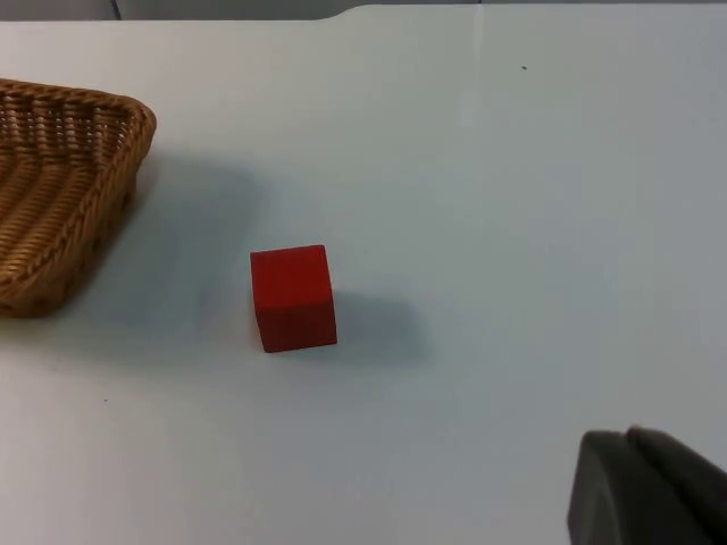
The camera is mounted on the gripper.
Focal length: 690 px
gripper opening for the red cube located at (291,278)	5 centimeters
